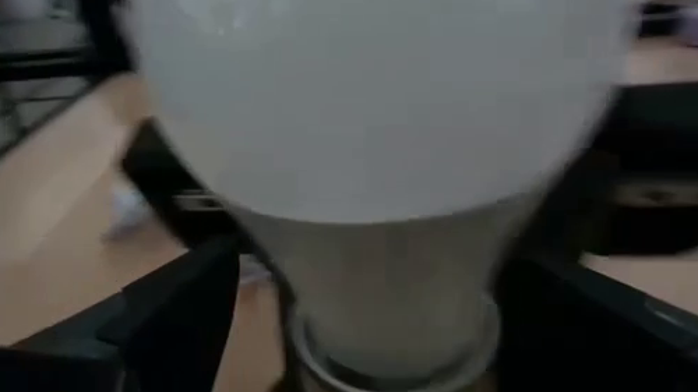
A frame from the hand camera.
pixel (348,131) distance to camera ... 5.1cm.
